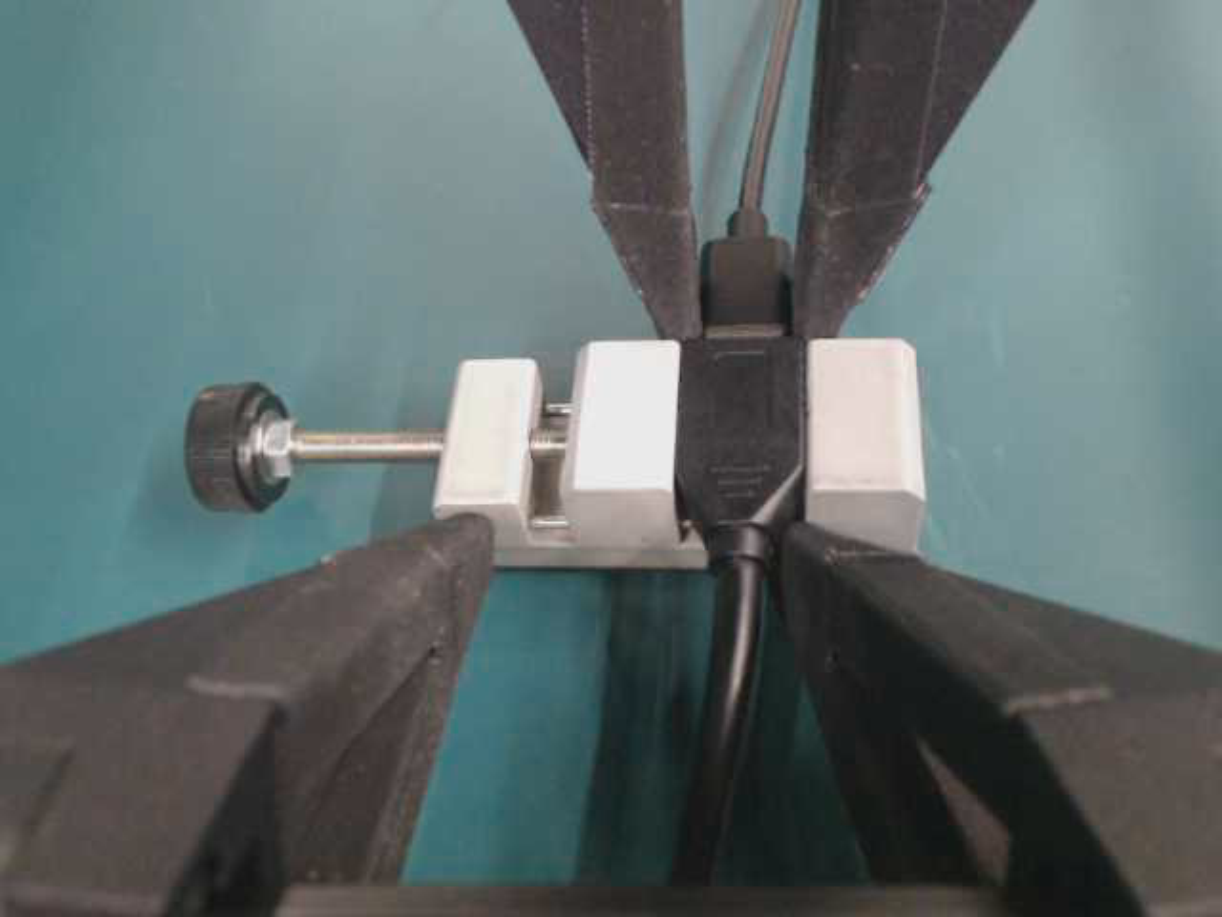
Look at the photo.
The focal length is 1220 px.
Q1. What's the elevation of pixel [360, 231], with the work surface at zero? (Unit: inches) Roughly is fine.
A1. 0 in

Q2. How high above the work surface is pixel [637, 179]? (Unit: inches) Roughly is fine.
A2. 2 in

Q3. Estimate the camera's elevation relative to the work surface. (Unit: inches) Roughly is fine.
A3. 6 in

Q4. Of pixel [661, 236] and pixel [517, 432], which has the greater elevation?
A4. Pixel [661, 236]

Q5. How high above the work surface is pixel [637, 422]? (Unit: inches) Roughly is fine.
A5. 1 in

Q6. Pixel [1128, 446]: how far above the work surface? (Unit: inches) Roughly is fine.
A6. 0 in

